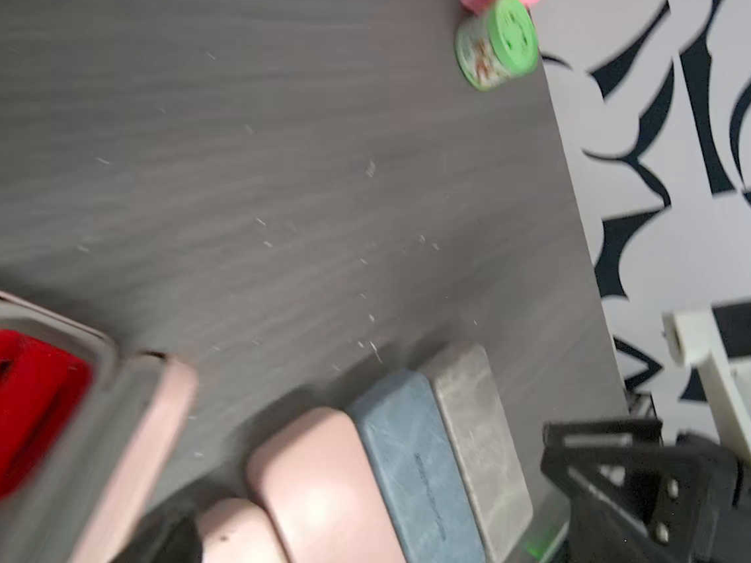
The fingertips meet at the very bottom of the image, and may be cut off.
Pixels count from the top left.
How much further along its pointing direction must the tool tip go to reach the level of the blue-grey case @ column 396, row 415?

approx. 0.168 meters

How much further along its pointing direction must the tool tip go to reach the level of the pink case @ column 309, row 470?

approx. 0.122 meters

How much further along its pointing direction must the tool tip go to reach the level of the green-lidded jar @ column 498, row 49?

approx. 0.404 meters

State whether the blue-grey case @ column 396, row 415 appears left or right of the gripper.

right

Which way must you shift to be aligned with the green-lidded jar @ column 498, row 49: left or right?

right

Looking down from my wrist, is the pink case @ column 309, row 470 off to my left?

yes

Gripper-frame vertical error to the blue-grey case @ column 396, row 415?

down 0.126 meters

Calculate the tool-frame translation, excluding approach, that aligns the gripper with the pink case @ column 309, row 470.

left 0.041 meters, down 0.123 meters

